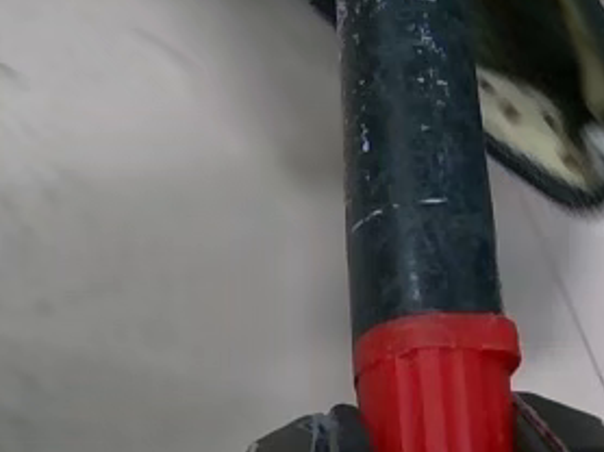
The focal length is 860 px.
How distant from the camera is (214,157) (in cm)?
19.4

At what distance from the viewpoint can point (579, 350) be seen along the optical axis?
220 mm

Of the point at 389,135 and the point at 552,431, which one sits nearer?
the point at 552,431

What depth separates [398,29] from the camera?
11.7cm

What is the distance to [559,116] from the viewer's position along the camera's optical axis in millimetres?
159

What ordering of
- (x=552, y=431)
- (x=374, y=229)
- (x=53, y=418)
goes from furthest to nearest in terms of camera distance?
1. (x=53, y=418)
2. (x=374, y=229)
3. (x=552, y=431)

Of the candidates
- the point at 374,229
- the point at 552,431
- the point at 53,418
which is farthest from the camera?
the point at 53,418

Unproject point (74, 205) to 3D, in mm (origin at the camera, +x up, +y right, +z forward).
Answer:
(4, -45, 176)

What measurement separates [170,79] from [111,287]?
0.05 metres

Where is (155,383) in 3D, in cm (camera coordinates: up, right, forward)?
(-3.1, -2.9, 16.7)

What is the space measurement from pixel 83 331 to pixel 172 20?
78mm

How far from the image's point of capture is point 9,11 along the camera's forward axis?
18.8 cm

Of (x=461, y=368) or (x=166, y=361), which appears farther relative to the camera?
(x=166, y=361)

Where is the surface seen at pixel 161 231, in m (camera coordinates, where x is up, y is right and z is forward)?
(-0.002, -0.029, 0.182)

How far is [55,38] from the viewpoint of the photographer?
7.48 inches

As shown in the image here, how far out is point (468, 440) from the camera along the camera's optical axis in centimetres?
8.4

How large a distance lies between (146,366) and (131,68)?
0.222ft

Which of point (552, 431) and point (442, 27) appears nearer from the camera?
point (552, 431)

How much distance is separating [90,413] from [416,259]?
0.09 meters

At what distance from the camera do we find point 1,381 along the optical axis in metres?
0.15

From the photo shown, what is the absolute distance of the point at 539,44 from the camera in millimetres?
163

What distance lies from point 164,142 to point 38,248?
38 millimetres
